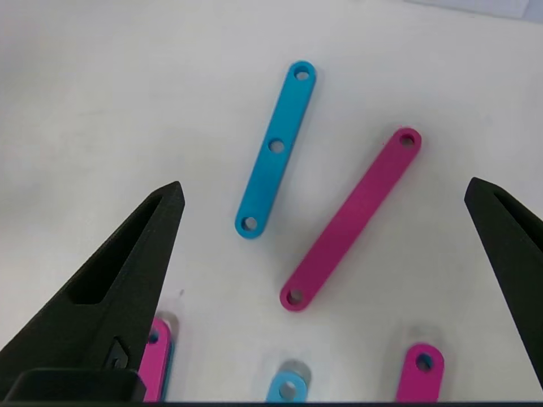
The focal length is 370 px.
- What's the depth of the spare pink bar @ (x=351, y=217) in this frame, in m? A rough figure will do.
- Around 0.21 metres.
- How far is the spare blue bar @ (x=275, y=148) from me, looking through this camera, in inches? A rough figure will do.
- Its depth is about 9 inches.
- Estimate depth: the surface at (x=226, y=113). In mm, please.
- 246 millimetres from the camera.
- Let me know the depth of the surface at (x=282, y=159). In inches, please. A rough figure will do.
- The depth is 9 inches.
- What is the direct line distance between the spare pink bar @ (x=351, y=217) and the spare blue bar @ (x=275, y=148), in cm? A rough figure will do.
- It's about 6 centimetres.
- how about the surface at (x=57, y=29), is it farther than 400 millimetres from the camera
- No
